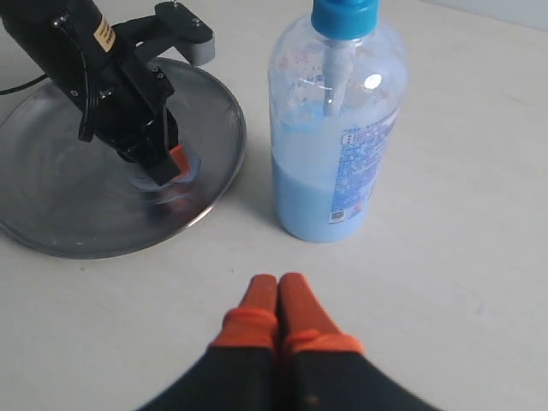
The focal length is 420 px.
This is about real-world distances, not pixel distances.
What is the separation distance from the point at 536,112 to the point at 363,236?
0.250 meters

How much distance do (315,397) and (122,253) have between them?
317mm

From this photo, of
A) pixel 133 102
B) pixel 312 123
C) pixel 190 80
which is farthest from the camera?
pixel 190 80

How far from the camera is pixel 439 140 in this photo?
0.436 m

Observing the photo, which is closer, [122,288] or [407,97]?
[122,288]

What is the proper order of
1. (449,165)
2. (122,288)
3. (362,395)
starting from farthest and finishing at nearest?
(449,165) → (122,288) → (362,395)

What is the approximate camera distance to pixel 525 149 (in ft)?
1.406

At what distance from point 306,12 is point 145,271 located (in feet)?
1.292

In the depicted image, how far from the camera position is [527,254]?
14.34 inches

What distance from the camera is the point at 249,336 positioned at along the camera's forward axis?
8.4 centimetres

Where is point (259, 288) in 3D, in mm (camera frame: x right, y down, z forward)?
(-4, 25, 106)

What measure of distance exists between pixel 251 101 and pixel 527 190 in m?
0.291

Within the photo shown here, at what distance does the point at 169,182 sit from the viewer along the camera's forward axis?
0.403 metres

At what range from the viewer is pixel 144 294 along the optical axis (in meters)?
0.347

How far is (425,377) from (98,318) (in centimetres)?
25.3

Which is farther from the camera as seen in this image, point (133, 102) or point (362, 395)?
point (133, 102)

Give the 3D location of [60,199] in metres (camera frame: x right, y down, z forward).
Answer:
(-0.197, 0.010, 0.395)

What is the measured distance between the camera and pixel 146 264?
362 mm

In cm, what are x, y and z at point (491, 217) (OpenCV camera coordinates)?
(19.8, 2.5, 38.5)

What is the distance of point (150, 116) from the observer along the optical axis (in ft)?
1.048

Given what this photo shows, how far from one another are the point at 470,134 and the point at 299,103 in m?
0.266

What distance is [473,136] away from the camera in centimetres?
43.8

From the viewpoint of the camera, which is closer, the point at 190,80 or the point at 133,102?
the point at 133,102
